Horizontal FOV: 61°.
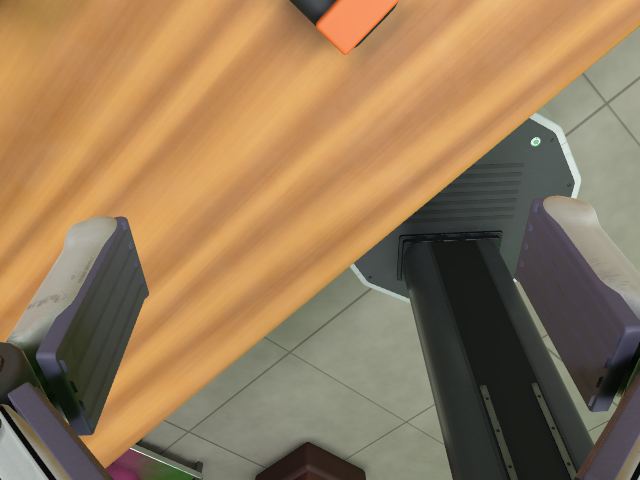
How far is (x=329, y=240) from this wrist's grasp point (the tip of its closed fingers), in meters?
0.347

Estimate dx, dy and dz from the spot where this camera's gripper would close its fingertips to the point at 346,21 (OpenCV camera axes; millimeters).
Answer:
(14, -138, 200)

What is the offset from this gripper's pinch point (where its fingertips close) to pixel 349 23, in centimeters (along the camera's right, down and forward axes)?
(1.6, -13.7, 20.1)

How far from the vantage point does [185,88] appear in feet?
1.304

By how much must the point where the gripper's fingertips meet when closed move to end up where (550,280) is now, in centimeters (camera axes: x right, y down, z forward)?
(4.9, 0.8, -1.6)

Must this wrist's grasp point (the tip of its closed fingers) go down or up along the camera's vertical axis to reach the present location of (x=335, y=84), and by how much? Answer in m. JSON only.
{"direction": "up", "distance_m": 0.116}

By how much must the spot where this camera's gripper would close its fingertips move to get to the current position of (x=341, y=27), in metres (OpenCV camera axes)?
(0.011, -0.135, 0.202)

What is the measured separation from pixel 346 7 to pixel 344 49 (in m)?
0.025

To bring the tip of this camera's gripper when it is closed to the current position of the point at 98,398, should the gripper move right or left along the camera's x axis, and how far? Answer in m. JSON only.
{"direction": "left", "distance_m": 0.047}

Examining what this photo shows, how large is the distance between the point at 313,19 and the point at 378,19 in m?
0.042

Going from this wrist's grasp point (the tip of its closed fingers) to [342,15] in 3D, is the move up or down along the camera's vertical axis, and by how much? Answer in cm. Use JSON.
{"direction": "up", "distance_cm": 14.1}

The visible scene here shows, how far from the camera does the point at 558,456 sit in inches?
31.32

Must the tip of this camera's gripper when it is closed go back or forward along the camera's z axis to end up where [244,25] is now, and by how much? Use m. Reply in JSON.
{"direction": "forward", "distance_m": 0.236}

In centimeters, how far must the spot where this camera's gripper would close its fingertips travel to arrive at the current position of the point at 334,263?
36.3

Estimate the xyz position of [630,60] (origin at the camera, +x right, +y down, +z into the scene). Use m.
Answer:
(0.737, -0.426, 1.279)

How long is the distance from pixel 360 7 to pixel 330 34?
0.024 meters

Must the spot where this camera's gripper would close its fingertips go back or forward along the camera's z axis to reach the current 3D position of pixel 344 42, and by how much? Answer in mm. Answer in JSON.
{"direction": "forward", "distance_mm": 208}

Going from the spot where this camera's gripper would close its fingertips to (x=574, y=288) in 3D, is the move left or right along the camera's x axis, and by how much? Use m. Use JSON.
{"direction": "right", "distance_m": 0.049}

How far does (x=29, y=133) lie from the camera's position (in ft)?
1.362

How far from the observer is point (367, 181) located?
448 mm
